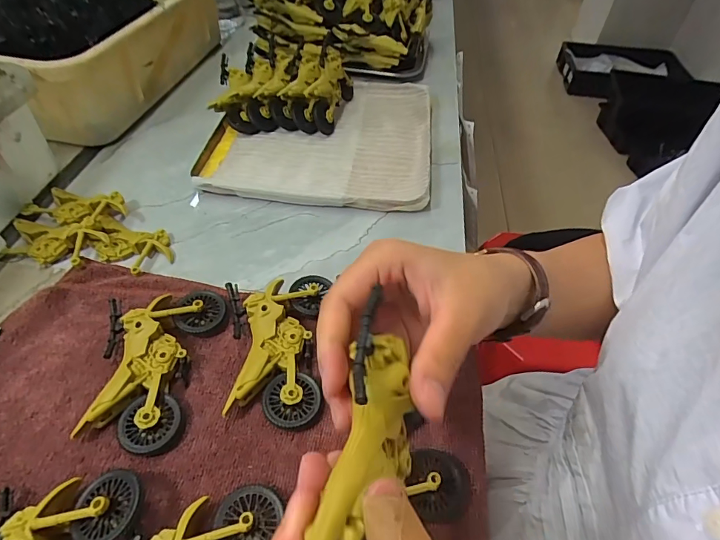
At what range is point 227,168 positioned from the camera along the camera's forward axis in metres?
0.448

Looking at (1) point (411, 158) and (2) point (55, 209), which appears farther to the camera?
(1) point (411, 158)

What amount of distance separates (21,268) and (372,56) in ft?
1.553

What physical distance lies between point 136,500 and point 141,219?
0.836 feet

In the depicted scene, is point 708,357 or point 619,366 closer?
point 708,357

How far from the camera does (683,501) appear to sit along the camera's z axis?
0.579 ft

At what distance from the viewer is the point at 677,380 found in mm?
193

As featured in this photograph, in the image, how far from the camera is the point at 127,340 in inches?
11.48

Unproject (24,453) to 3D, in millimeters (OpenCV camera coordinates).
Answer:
(-200, 109, 256)

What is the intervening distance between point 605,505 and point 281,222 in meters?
0.328

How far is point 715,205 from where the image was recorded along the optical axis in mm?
213

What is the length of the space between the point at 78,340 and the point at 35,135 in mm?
219

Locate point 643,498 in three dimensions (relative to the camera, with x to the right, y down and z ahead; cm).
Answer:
(13.0, 10.5, 19.7)

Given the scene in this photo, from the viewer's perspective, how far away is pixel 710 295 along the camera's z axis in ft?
0.626

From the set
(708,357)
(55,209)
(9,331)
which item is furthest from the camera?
(55,209)

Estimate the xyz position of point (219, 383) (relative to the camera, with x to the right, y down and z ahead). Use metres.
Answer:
(-0.095, 0.077, 0.290)

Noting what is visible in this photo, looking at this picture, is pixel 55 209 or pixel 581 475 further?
pixel 55 209

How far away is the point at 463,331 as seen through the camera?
18.7 centimetres

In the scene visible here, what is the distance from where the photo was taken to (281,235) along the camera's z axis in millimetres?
399

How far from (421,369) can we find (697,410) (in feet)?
0.395

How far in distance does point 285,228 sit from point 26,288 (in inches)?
8.39

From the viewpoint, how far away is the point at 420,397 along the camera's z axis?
165 millimetres

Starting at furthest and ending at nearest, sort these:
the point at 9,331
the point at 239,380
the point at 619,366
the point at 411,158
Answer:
1. the point at 411,158
2. the point at 9,331
3. the point at 239,380
4. the point at 619,366
